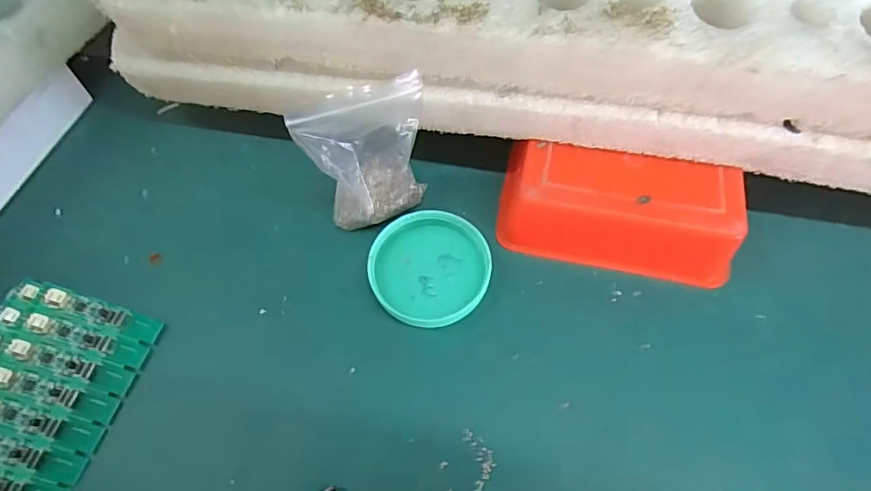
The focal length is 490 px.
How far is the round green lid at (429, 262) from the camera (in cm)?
27.3
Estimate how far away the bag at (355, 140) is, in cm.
26.5
